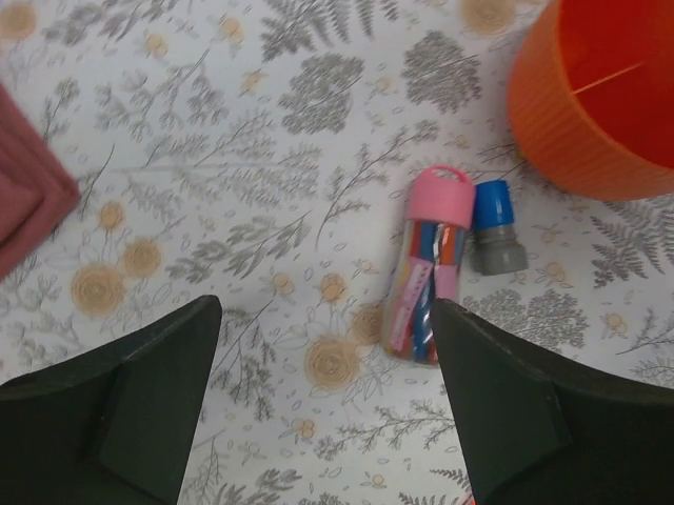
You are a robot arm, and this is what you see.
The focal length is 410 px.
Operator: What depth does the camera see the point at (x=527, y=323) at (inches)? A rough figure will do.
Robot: roughly 12 in
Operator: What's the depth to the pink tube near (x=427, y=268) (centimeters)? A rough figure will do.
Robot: roughly 26 cm
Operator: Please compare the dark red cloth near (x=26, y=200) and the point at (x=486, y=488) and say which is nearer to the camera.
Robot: the point at (x=486, y=488)
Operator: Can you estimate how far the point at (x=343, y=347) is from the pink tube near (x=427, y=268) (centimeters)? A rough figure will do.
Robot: roughly 9 cm
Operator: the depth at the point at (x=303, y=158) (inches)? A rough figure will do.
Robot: roughly 12 in
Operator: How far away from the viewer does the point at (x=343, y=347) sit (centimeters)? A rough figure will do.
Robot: roughly 30 cm
